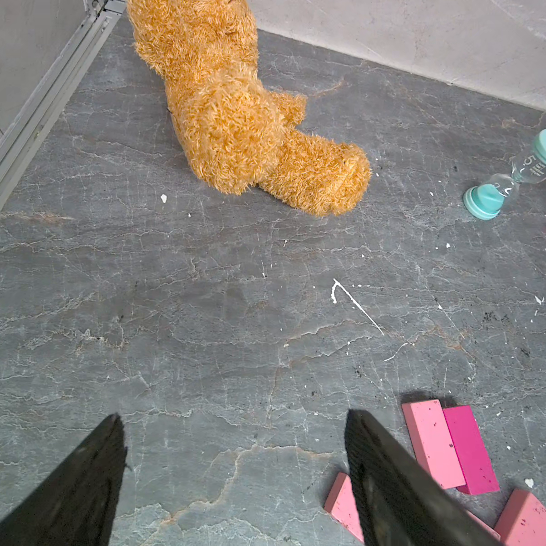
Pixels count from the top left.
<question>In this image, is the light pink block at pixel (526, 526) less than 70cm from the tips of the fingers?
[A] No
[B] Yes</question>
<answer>B</answer>
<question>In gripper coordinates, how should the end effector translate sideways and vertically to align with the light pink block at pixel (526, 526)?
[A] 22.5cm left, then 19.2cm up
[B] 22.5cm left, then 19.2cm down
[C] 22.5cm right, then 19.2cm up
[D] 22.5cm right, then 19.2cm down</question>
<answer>D</answer>
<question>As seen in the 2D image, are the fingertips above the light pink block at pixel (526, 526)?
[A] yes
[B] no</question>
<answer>A</answer>
